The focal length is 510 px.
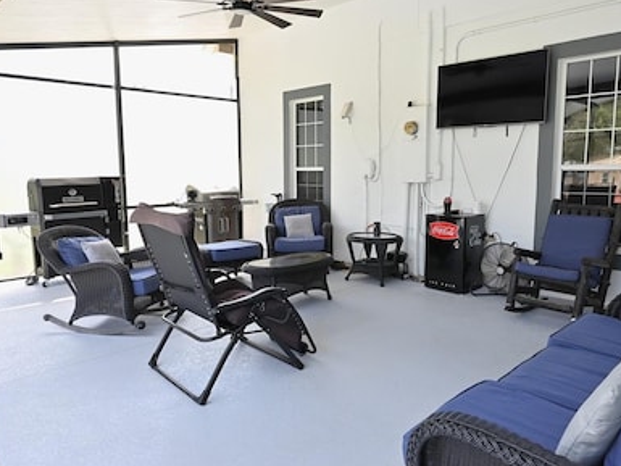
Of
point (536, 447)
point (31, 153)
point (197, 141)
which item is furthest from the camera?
point (197, 141)

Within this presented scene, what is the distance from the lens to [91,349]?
3.86 meters

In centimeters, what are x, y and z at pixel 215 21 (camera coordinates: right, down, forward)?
(-122, -273, 661)

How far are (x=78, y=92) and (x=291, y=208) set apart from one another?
318cm

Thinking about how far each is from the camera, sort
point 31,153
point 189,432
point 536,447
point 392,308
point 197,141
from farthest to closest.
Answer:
point 197,141
point 31,153
point 392,308
point 189,432
point 536,447

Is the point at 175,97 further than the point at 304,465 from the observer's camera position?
Yes

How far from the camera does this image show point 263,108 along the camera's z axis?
25.1ft

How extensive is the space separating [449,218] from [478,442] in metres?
3.94

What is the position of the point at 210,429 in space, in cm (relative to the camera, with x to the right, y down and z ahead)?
(-51, 101, 263)

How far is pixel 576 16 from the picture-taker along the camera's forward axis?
447 centimetres

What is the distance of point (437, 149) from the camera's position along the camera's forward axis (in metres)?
5.65

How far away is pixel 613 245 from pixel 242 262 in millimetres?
3523

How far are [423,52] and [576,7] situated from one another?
161 cm

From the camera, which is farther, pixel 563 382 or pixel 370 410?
pixel 370 410

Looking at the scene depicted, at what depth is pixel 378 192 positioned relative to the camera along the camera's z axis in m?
6.33

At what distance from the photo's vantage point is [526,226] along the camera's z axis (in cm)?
503

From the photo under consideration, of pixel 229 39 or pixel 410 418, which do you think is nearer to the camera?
pixel 410 418

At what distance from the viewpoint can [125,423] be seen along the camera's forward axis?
2720 mm

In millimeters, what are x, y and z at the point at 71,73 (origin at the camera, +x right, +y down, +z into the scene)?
(-3093, -2072, 6675)

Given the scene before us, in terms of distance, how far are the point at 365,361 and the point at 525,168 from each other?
2.72 metres

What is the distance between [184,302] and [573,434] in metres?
2.47

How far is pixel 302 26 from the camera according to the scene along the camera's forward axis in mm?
6919

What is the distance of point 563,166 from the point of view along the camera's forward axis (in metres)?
4.76
